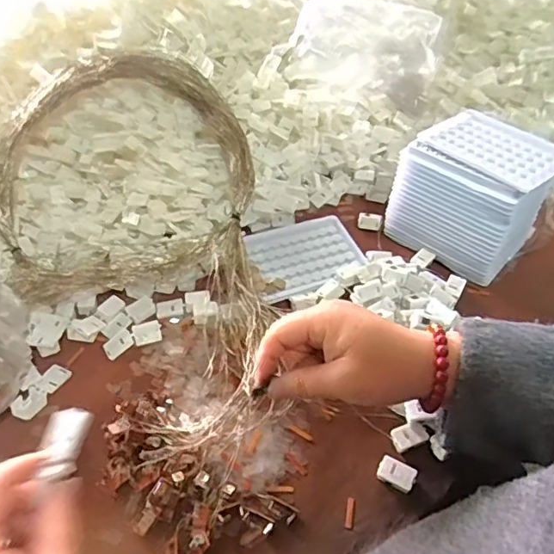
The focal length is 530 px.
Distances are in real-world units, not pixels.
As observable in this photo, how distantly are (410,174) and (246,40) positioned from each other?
36.1cm

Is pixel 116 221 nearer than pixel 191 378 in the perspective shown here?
No

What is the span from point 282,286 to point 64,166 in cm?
29.4

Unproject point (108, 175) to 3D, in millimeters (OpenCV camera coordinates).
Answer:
(-197, -119, 620)

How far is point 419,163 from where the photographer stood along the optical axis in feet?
1.799

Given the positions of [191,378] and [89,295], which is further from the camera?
[89,295]

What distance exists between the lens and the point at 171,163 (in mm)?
600

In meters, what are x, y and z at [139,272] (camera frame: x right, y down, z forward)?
(-0.140, -0.005, 0.542)

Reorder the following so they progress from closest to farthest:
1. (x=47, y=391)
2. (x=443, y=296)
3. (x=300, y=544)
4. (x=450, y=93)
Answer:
(x=300, y=544)
(x=47, y=391)
(x=443, y=296)
(x=450, y=93)

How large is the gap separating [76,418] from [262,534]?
166mm

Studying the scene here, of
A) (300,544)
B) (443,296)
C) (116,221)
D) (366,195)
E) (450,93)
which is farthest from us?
(450,93)

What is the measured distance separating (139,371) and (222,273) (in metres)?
0.121

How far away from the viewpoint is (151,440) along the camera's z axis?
42.4cm

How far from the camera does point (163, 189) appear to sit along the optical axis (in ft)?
1.909

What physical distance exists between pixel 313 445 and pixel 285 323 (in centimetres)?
13.8

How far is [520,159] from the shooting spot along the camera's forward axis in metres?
0.532

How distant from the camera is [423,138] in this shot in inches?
21.84

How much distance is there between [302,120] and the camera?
0.675 m

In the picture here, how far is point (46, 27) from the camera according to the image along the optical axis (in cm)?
69.0

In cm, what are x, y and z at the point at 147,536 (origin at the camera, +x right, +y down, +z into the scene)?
(-9.3, 18.6, 38.7)

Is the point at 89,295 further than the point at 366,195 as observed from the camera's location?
No

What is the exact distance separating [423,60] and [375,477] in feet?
1.955

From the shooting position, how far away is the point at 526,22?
0.869 metres
